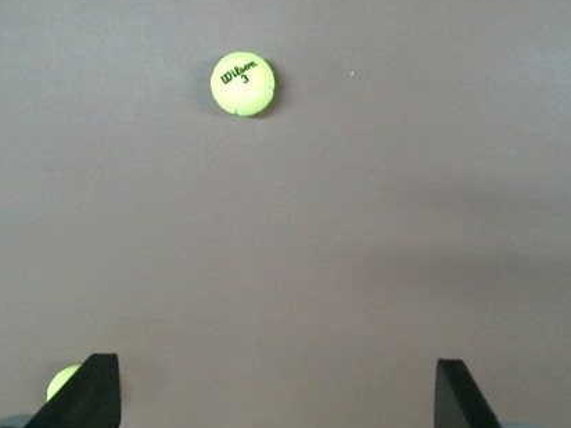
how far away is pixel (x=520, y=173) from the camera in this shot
0.615 m

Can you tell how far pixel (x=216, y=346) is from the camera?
0.674 m

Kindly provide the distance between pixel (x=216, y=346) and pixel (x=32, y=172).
0.304 m

